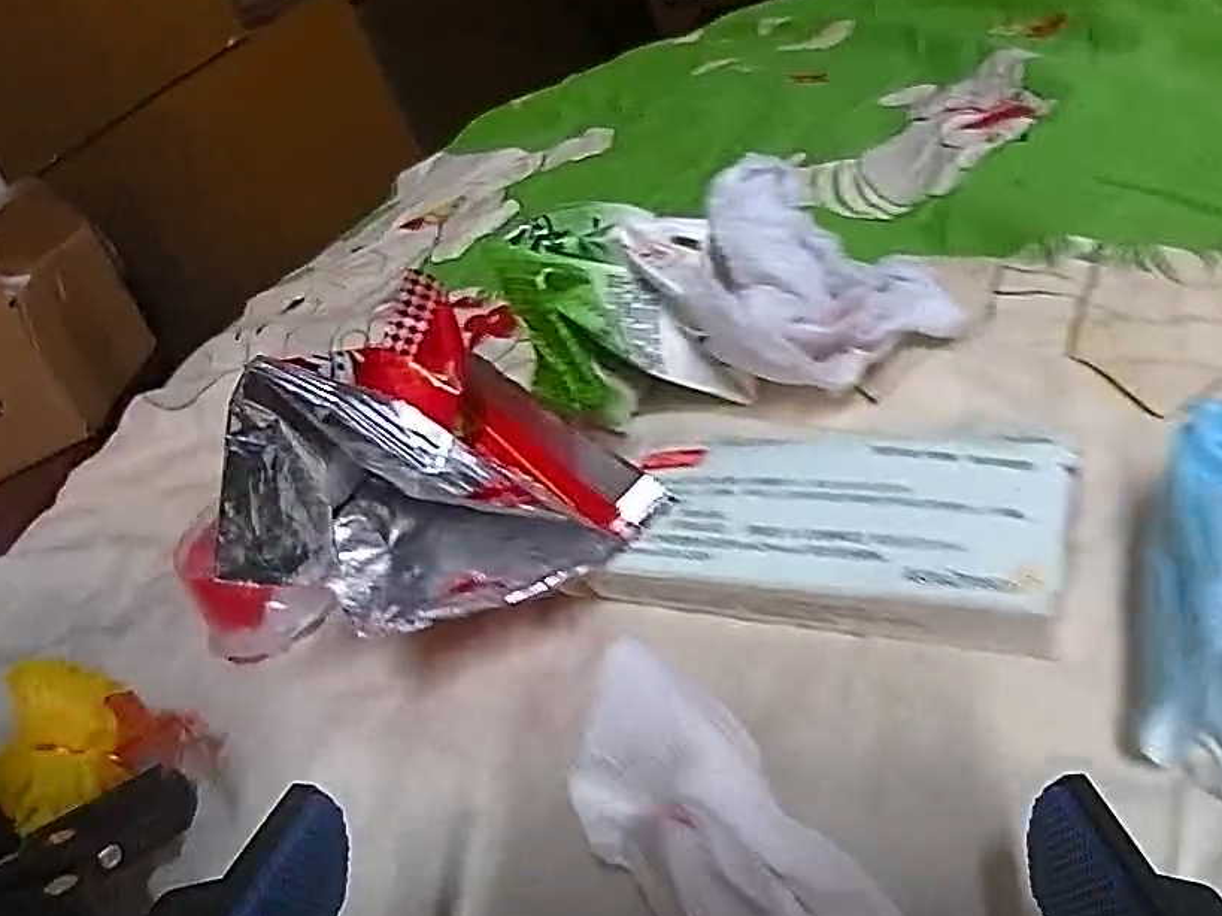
> In a selfie-style mirrored version of this photo, is the crumpled white cloth near (806,290) on the right side?
no
> Suppose someone pokes the flat white box near (864,540) so it slides right in the picture; does it go toward the centre or away from the centre of the frame?
away from the centre
> If the flat white box near (864,540) were pushed sideways toward the image's nearest edge, would it go right or left?
right
> If the two objects were actually the same size, which would look bigger in the image, the crumpled white tissue or the green wrapper?
the crumpled white tissue
